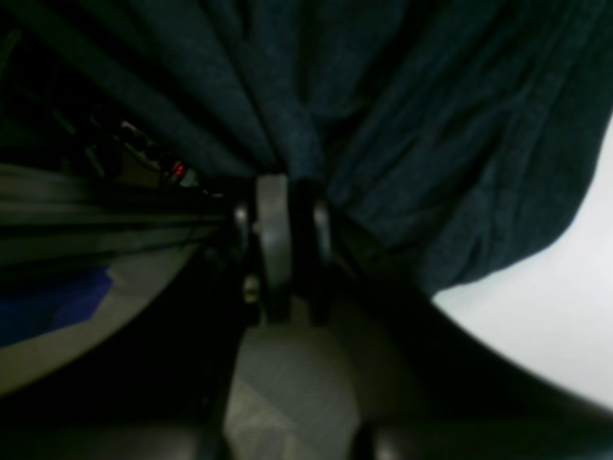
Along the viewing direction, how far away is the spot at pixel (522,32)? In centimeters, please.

Looks like 10.0 centimeters.

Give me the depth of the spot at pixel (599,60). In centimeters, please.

About 10.0 centimeters from the camera.

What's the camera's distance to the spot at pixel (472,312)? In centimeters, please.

Estimated at 11.0 centimeters.

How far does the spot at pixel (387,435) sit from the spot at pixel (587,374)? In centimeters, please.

About 10.5 centimeters, straight-line.

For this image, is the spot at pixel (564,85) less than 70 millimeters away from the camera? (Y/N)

N

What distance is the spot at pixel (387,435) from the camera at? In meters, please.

Close to 0.038 meters.

